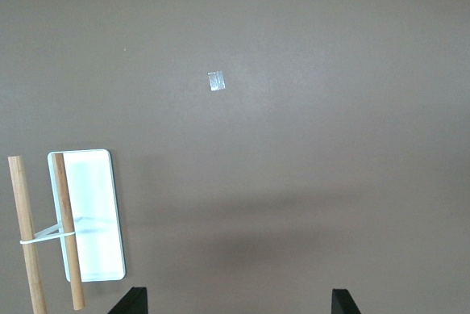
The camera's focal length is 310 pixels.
I want to touch the wooden stick @ (17, 167). How should I move, in my own frame? Report lengths in centimeters. Format: JSON Count right and up and forward as positive. Answer: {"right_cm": -31.5, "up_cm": 5.3, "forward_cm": 25.5}
